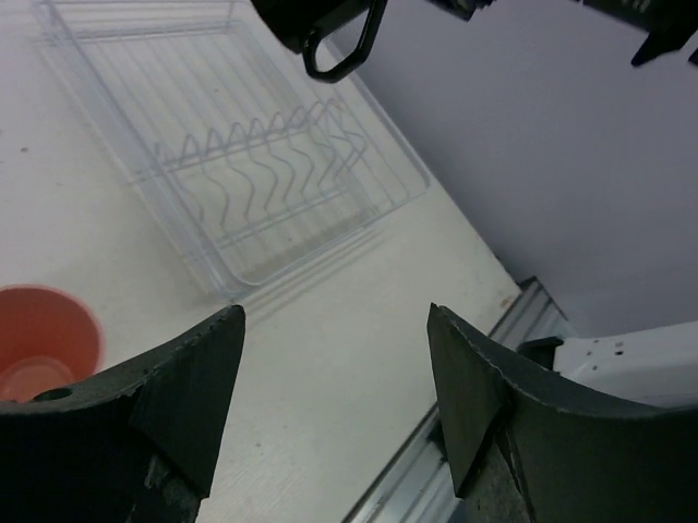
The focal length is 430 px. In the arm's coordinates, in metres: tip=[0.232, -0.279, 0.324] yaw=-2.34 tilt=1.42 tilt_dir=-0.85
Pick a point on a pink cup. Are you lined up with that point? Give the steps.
Pink cup: pixel (44, 339)
Where the gripper would land if lowered straight down: (174, 452)
Gap right in the image ≈ -0.120 m
Gap up in the image ≈ 0.068 m
Image right, in the arm's axes = (cos(yaw), sin(yaw)) = (cos(-2.34), sin(-2.34)) = (-0.696, -0.718)
Image up, in the arm's axes = (-sin(yaw), cos(yaw)) = (0.718, -0.696)
Move = gap right · image right + gap up · image up = -0.120 · (-0.696, -0.718) + 0.068 · (0.718, -0.696) = (0.132, 0.039) m
Target = tip + move = (0.232, -0.279) + (0.132, 0.039) = (0.364, -0.240) m
Distance to move = √(0.132² + 0.039²) = 0.138 m
Lined up (within 0.02 m)? 0.138 ≥ 0.02, so no
